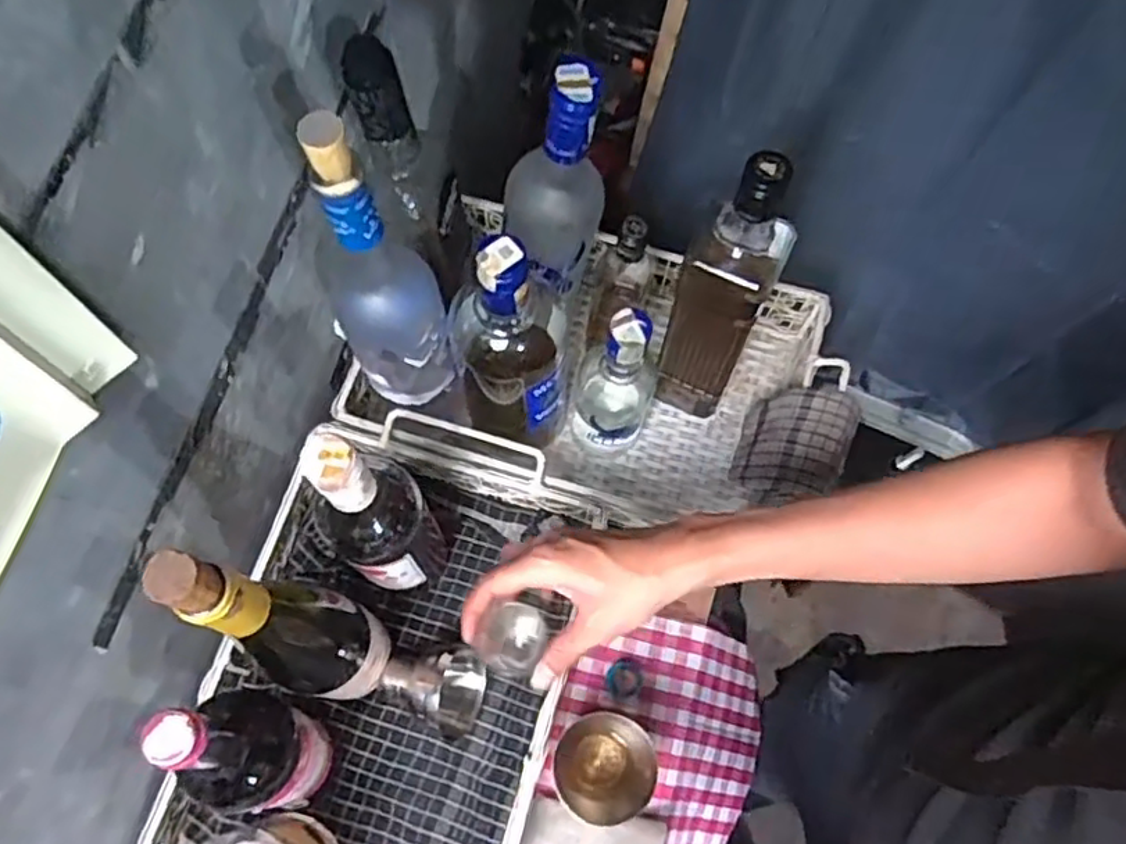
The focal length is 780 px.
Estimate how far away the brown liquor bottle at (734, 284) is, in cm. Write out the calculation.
Edges: (786, 156), (666, 405)
Real span ≈ 21.8 cm
Apparent span = √((786 - 666)² + (405 - 156)²) = 276 px
Distance from the camera = focal length · real span / apparent span = 780 · 21.8 / 276 = 61.6 cm
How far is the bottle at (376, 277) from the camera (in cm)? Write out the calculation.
Edges: (341, 119), (404, 407)
Real span ≈ 19.7 cm
Apparent span = √((404 - 341)² + (407 - 119)²) = 295 px
Distance from the camera = focal length · real span / apparent span = 780 · 19.7 / 295 = 52.1 cm
